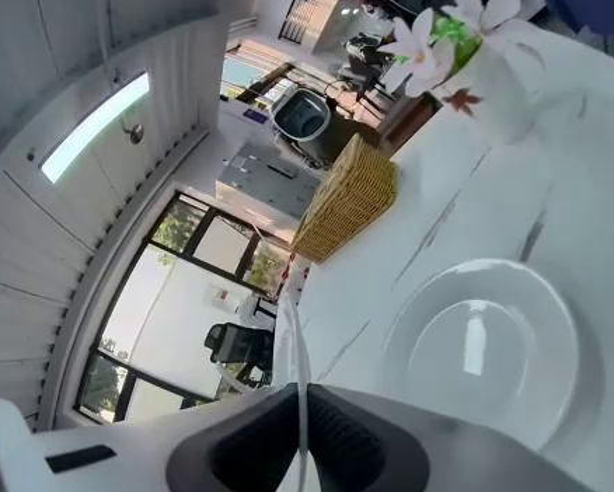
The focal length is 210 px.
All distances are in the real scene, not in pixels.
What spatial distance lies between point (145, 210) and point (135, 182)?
425 millimetres

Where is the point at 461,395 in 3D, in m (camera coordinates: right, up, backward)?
(0.109, -0.099, -0.104)

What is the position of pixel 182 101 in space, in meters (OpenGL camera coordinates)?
(-1.812, 2.228, -2.674)

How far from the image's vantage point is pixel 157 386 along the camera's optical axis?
6.684ft

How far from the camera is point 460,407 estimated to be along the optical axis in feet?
0.325

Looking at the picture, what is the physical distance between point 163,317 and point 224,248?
134.7cm

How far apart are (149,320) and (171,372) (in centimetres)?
76.7

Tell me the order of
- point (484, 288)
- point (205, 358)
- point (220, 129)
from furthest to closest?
point (220, 129) → point (205, 358) → point (484, 288)

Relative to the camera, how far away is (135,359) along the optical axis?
2.065m

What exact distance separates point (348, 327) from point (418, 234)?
16.4 cm

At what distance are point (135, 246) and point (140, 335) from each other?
50.18 inches

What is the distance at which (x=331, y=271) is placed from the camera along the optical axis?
475 millimetres

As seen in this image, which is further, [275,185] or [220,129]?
[220,129]

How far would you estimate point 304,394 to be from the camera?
0.297 ft

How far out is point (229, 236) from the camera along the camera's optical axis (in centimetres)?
326.0

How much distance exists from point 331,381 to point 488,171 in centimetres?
32.3

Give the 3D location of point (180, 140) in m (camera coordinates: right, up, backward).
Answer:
(-2.114, 1.848, -3.183)

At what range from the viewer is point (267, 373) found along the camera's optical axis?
1850 mm

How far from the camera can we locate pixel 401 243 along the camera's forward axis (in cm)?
27.7

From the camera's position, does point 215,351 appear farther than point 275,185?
No

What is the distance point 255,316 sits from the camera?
7.200ft

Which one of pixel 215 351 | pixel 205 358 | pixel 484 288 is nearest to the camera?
pixel 484 288

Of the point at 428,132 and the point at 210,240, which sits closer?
the point at 428,132
